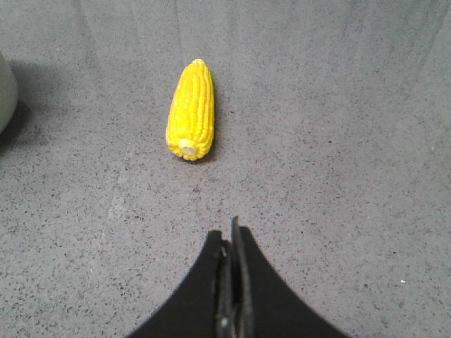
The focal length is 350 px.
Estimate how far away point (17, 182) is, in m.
0.37
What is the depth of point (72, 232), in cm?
32.8
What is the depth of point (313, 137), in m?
0.41
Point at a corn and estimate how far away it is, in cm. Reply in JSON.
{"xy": [192, 114], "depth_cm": 37.4}
